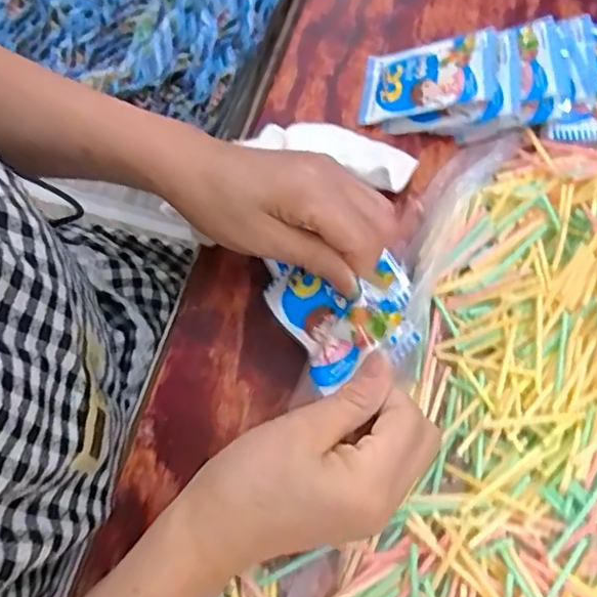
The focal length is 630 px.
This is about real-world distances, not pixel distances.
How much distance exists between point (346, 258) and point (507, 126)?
0.194 m

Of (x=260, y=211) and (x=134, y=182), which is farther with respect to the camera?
(x=134, y=182)

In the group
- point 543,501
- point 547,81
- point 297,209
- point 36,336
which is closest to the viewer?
point 36,336

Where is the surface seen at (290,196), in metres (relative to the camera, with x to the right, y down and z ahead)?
(-0.003, -0.052, 0.315)

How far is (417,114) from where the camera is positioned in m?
0.444

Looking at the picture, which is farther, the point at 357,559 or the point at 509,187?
the point at 509,187

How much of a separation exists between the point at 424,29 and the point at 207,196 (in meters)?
0.279

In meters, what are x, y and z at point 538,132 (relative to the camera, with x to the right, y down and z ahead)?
(0.177, -0.123, 0.436)

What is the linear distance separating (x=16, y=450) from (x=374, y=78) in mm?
358

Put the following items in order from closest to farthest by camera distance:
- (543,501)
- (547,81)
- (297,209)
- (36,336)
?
(36,336), (297,209), (543,501), (547,81)

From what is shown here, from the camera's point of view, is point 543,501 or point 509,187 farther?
point 509,187

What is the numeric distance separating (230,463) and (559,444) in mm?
196

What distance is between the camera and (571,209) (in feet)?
1.285

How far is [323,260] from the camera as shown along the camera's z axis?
0.331 meters

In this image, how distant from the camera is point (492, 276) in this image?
1.320 feet

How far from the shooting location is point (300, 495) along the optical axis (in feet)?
0.897

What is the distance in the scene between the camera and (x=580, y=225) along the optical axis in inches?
15.44

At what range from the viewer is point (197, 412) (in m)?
0.411

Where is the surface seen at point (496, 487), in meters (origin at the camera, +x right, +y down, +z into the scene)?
(0.115, 0.108, 0.360)

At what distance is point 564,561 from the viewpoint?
13.25 inches

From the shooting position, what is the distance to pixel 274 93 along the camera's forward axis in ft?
1.587

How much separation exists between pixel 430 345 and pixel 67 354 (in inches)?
8.72

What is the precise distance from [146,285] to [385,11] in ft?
0.951
